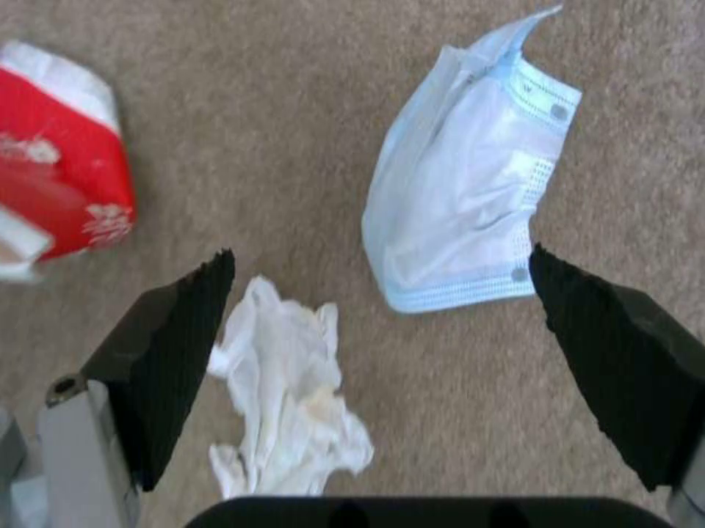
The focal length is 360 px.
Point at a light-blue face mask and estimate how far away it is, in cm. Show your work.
Pixel: (463, 213)
Endpoints: (386, 135), (551, 175)
Span in pixels = √((551 − 386)² + (175 − 135)²) = 170 px
True span ≈ 7.9 cm
Distance = focal length × true span / span in pixels = 360 × 7.9 / 170 = 16.7 cm
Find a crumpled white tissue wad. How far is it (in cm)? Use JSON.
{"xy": [291, 389], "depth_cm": 17.0}
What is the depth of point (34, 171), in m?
0.163
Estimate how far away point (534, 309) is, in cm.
18.5
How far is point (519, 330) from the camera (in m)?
0.187
